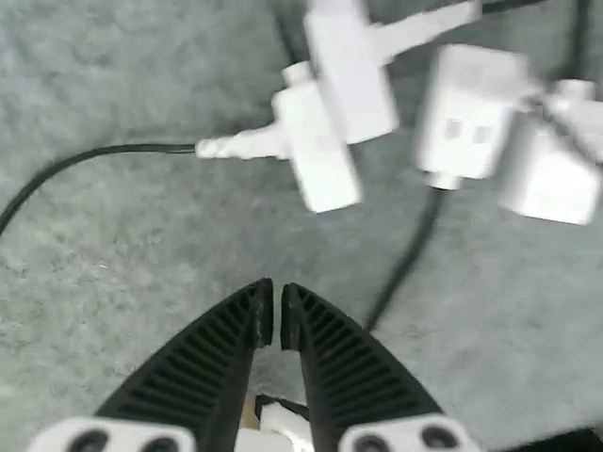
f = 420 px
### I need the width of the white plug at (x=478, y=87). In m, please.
0.035m

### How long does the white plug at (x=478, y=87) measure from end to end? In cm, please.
5.9cm

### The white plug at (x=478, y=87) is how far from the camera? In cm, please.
16.8cm

